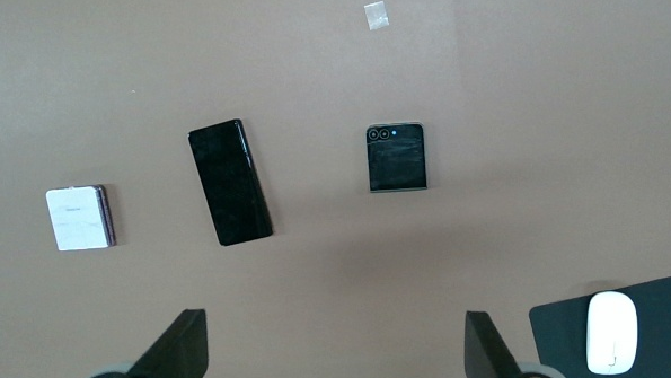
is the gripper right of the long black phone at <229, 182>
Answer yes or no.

Yes.

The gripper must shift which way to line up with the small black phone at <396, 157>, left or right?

Right.

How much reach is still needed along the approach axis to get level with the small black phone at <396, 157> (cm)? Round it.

39 cm.

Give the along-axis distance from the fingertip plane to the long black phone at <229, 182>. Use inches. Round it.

16 in.

